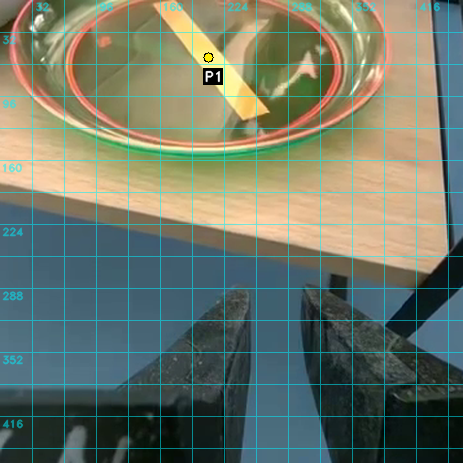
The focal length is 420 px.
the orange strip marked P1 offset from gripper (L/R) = 1.0 inches to the left
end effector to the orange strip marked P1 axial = 4.1 inches
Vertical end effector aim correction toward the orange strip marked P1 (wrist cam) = up
